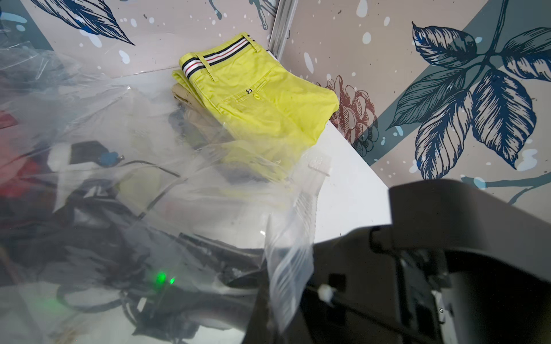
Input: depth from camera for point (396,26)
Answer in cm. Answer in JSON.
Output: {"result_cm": 43}
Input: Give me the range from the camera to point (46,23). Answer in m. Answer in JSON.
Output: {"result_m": 0.36}
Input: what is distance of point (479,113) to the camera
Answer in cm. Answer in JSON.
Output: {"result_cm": 38}
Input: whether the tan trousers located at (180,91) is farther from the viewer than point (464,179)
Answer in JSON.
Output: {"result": false}
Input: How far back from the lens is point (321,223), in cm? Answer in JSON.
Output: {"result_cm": 42}
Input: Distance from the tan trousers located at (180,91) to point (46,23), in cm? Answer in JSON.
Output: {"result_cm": 27}
